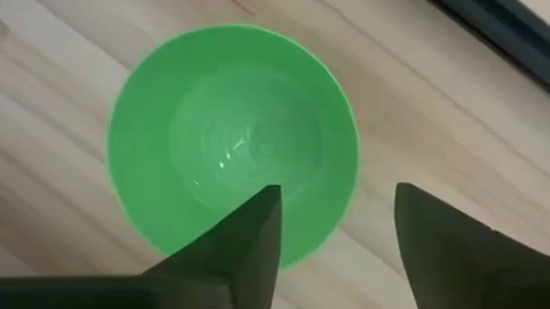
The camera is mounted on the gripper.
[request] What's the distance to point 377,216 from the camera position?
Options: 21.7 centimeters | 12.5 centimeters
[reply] 21.7 centimeters
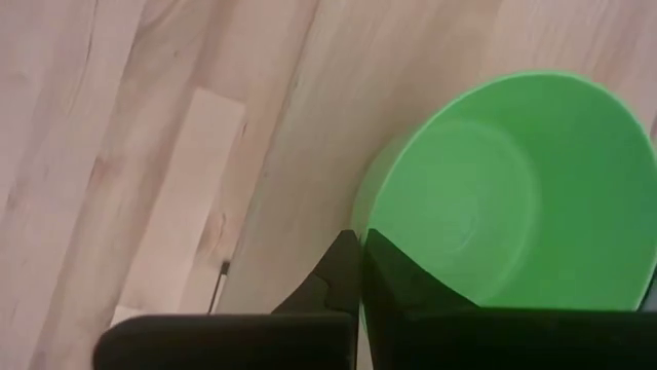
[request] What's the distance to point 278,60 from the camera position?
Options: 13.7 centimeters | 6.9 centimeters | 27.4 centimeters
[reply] 27.4 centimeters
